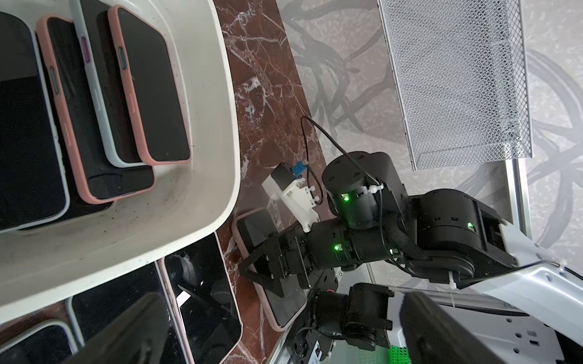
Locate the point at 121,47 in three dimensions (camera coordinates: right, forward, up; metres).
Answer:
(-0.158, 0.216, 0.117)

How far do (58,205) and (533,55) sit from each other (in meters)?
0.712

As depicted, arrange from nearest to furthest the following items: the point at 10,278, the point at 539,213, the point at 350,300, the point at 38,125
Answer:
1. the point at 10,278
2. the point at 38,125
3. the point at 350,300
4. the point at 539,213

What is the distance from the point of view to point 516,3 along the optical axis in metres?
0.393

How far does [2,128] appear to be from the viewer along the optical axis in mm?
163

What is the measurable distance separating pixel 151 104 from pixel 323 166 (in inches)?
17.81

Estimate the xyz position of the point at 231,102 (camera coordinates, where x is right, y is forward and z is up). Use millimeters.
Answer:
(-68, 271, 84)

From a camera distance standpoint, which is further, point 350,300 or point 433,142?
point 433,142

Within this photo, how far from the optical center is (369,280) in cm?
79.3

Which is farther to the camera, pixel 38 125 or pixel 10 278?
pixel 38 125

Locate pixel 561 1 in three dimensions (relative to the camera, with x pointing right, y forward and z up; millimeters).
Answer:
(447, 406, 281)

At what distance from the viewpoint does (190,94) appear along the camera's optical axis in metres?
0.292

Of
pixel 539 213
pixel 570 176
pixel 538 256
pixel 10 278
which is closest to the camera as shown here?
pixel 10 278

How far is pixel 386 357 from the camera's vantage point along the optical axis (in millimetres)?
825

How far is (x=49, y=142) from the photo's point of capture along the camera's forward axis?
0.182 m

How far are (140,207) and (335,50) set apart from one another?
0.539 metres

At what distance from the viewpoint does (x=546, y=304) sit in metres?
0.253

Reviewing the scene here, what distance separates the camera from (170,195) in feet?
0.926

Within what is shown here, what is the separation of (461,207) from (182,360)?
1.066 ft

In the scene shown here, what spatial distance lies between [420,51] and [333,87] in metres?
0.203

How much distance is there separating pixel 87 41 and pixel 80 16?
0.020 metres

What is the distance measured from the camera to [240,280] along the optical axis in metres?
0.365

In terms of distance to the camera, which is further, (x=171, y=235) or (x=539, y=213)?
(x=539, y=213)
